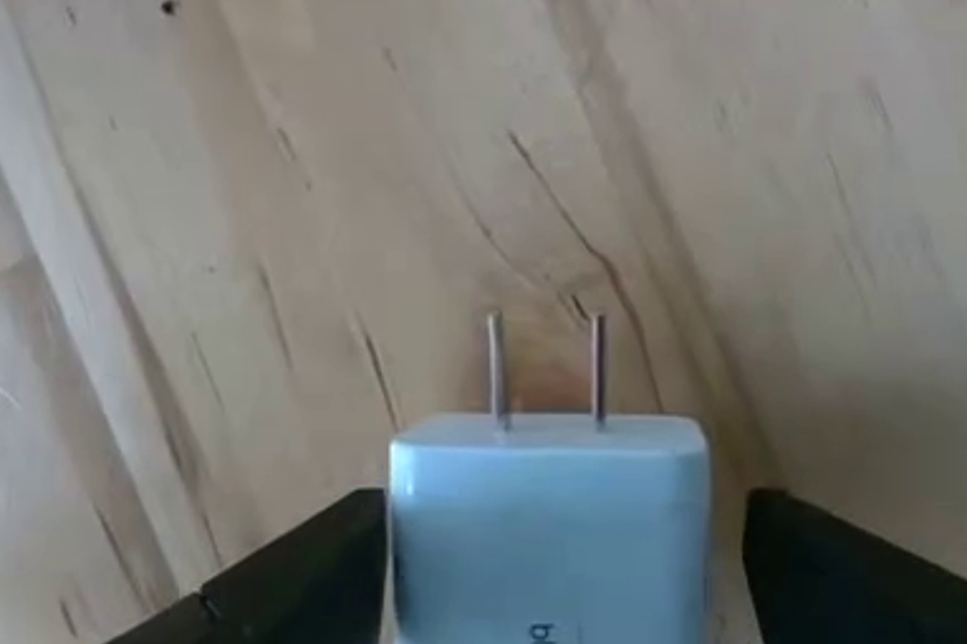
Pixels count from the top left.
1. distance camera the white plug block
0.095 m.
2. How far laterally do the gripper fingers have to travel to be aligned with the white plug block?
0.005 m left.
